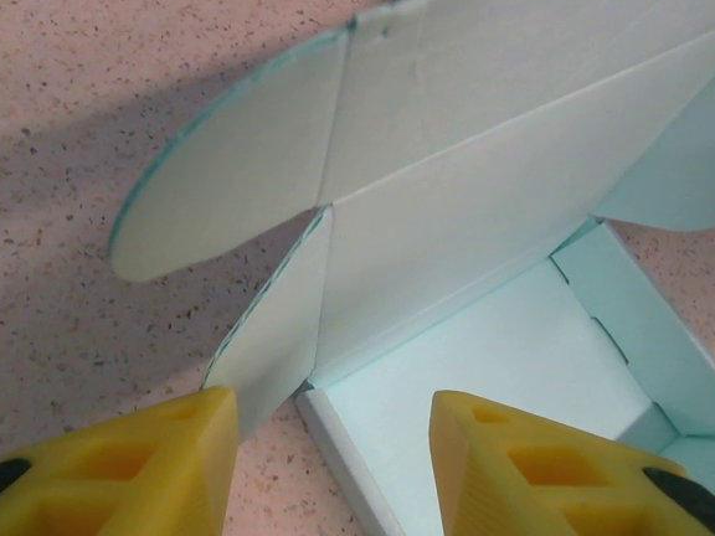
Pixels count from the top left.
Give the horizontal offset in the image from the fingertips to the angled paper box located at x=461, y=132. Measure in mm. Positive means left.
-23
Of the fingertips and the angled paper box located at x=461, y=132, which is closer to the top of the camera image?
the angled paper box located at x=461, y=132
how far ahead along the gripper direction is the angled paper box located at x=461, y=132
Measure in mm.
21
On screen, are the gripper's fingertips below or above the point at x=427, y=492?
above
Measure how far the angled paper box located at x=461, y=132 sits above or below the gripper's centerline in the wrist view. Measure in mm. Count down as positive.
-50
